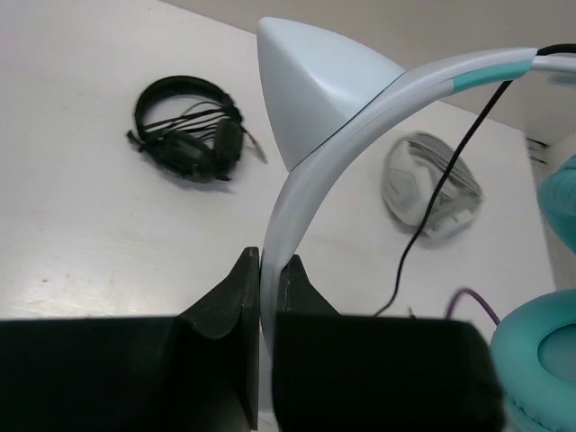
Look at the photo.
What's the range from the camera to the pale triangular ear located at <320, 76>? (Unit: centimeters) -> 10.9 centimeters
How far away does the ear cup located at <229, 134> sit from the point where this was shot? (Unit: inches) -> 20.2 inches
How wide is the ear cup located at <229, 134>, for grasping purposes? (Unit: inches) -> 1.7 inches
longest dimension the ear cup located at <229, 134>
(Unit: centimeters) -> 8.6 centimeters
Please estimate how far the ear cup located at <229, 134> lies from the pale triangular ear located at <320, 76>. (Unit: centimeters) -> 42.1 centimeters
